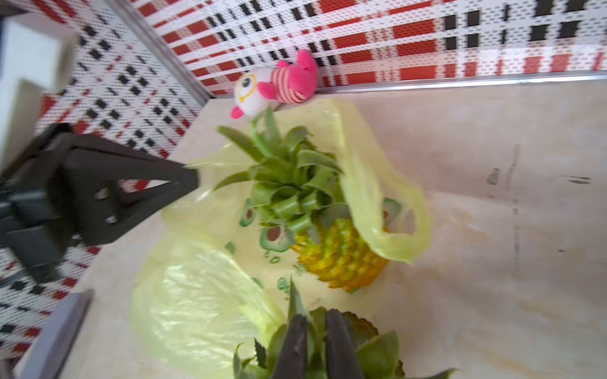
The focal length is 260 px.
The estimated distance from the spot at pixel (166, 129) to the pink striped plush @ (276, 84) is 432 millimetres.
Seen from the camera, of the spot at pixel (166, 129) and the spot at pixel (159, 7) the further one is the spot at pixel (166, 129).
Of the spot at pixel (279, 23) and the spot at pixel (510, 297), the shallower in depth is the spot at pixel (510, 297).
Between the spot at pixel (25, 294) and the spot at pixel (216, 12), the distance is 712 millimetres.
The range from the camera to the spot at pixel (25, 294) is 602 millimetres.
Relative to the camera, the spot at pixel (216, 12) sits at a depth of 564 millimetres.
